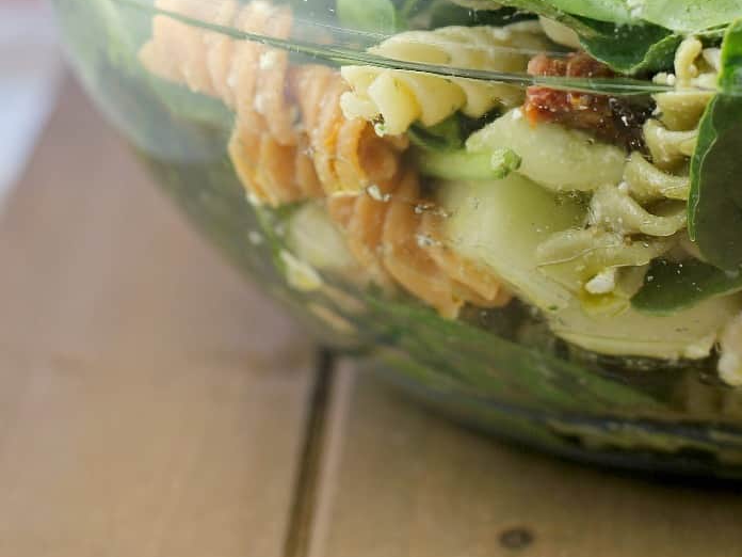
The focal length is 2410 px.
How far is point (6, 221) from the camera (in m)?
0.462
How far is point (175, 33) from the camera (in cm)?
34.2
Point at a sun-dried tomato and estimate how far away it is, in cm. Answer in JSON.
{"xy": [582, 100], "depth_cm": 30.2}
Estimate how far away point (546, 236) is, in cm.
31.0
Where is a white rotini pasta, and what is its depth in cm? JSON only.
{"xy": [641, 194], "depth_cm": 30.2}
